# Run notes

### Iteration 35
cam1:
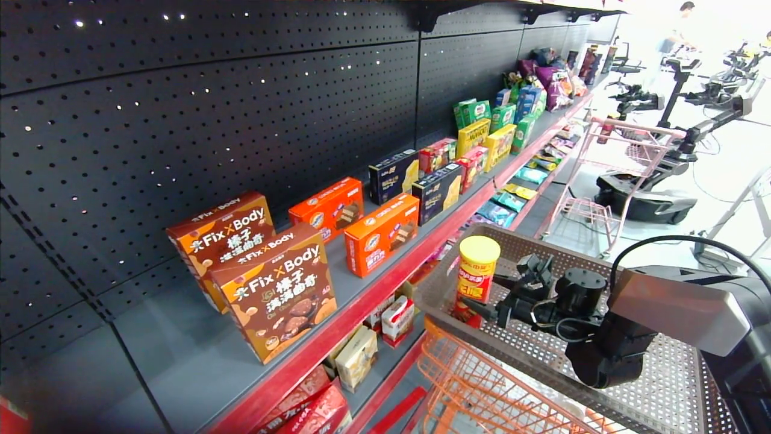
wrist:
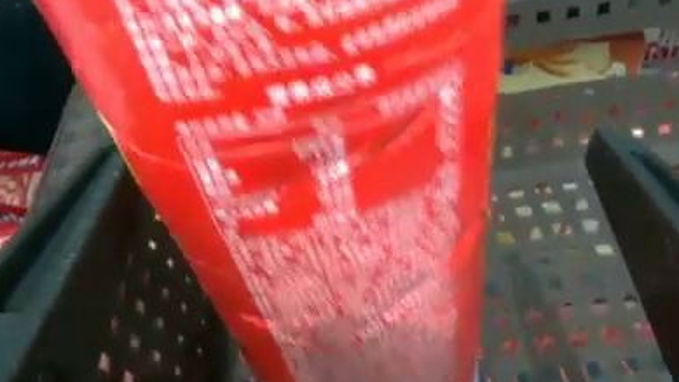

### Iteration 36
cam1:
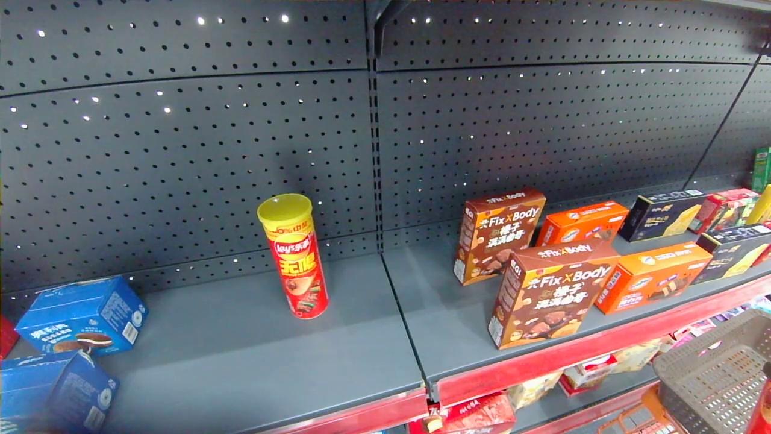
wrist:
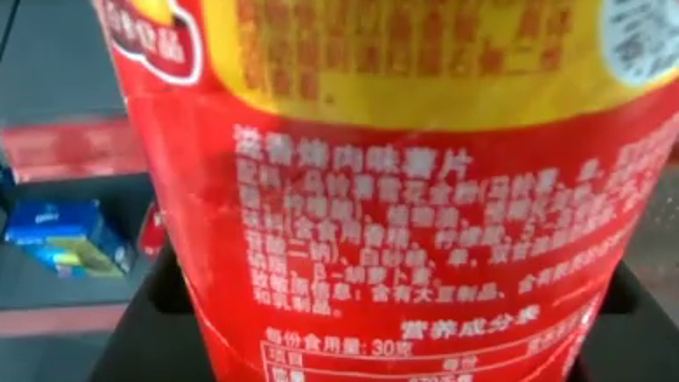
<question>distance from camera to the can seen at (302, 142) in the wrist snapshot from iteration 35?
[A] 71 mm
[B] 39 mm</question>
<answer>A</answer>
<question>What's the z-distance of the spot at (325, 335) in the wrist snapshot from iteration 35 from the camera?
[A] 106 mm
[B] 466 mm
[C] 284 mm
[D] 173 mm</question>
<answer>A</answer>
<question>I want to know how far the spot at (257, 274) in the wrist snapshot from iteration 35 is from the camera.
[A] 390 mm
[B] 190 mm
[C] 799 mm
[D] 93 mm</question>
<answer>D</answer>
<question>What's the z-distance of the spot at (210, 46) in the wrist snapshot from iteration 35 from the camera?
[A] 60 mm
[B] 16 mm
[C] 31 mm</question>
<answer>A</answer>
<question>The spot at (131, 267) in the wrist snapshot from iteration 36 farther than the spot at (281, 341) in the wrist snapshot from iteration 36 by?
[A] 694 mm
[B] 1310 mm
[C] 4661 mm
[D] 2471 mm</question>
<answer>A</answer>
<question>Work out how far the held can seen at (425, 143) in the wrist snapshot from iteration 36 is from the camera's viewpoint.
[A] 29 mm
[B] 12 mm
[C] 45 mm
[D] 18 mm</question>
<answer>C</answer>
